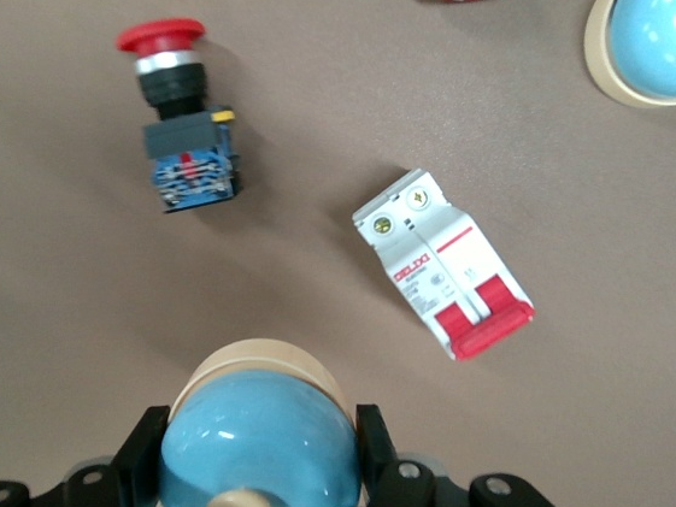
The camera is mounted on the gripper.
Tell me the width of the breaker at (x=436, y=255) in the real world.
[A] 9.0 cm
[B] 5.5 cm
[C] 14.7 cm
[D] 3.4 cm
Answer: [D] 3.4 cm
